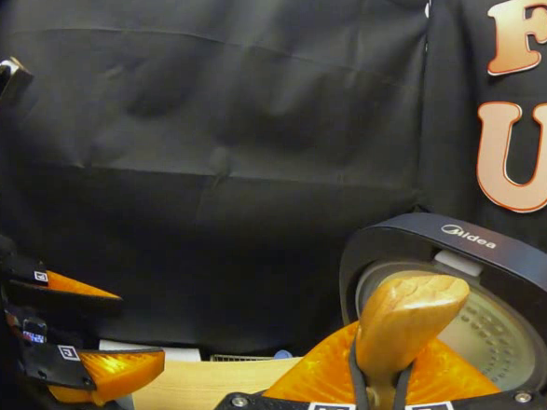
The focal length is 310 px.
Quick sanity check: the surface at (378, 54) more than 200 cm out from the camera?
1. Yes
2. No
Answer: 2
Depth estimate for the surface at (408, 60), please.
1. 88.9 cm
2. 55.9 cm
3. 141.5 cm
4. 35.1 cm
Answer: 1
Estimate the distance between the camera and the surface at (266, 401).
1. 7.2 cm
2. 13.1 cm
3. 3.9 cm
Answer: 1
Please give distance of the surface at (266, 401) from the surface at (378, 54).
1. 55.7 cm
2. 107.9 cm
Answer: 2
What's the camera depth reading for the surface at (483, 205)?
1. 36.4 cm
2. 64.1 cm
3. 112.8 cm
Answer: 2
